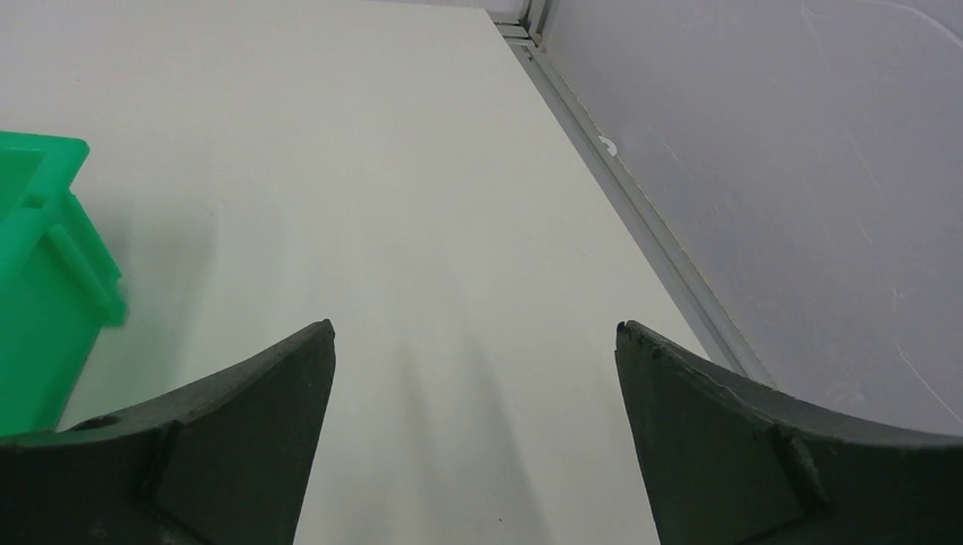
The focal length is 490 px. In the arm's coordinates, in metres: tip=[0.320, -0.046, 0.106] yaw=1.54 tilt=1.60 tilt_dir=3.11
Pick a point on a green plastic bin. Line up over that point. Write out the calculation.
Green plastic bin: pixel (61, 300)
Spot straight below the gripper: (431, 448)
Offset right in the image ≈ -0.148 m
Offset up in the image ≈ 0.027 m
Image right, in the arm's axes = (cos(yaw), sin(yaw)) = (cos(1.54), sin(1.54)) = (0.031, 1.000)
Image up, in the arm's axes = (-sin(yaw), cos(yaw)) = (-1.000, 0.031)
Move = offset right × image right + offset up × image up = -0.148 × (0.031, 1.000) + 0.027 × (-1.000, 0.031) = (-0.032, -0.147) m
Goal = tip + move = (0.320, -0.046) + (-0.032, -0.147) = (0.288, -0.193) m
Distance to move = √((-0.032)² + (-0.147)²) = 0.150 m
Already lined up (within 0.02 m)? 0.150 ≥ 0.02, so no
